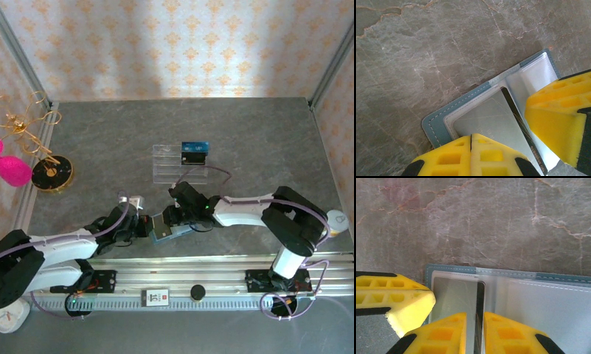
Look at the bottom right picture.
1. The card near (480, 299) is how far from the camera, in cm?
11.0 centimeters
2. The card near (480, 299) from the wallet near (546, 299), distance, in cm?
4.6 centimeters
3. What's the camera depth reading for the wallet near (546, 299), in cm?
8.6 centimeters
4. How far from pixel (470, 251) is pixel (433, 194), in cm?
7.0 centimeters
